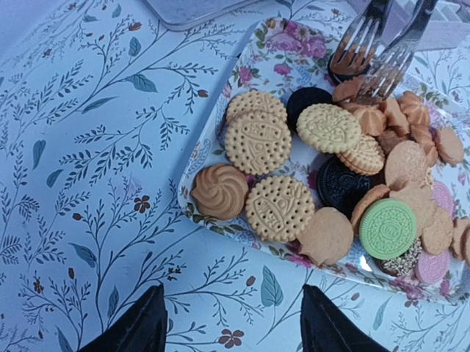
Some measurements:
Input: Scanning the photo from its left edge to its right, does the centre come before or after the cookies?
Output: before
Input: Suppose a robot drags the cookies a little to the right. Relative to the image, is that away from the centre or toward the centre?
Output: away from the centre
